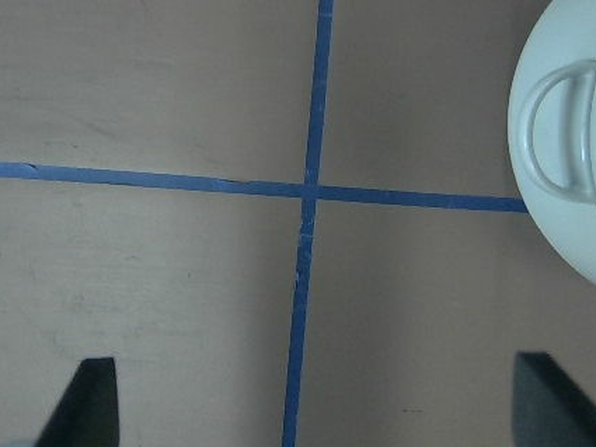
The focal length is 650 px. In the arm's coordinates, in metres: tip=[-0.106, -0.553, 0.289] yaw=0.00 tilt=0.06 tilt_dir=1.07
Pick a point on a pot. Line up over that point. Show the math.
Pot: pixel (565, 175)
Spot straight below the gripper: (266, 197)
Offset right in the image: about 0.155 m
Offset up in the image: about 0.025 m
Image right, in the arm's axes = (cos(yaw), sin(yaw)) = (cos(0.00), sin(0.00)) = (1.000, 0.000)
Image up, in the arm's axes = (-sin(yaw), cos(yaw)) = (0.000, 1.000)
Move = offset right * image right + offset up * image up = 0.155 * (1.000, 0.000) + 0.025 * (0.000, 1.000) = (0.155, 0.025) m
New position = tip + move = (-0.106, -0.553) + (0.155, 0.025) = (0.049, -0.528) m
Length of the move = sqrt(0.155^2 + 0.025^2) = 0.157 m
Lined up before moving (within 0.02 m)? 0.157 >= 0.02, so no
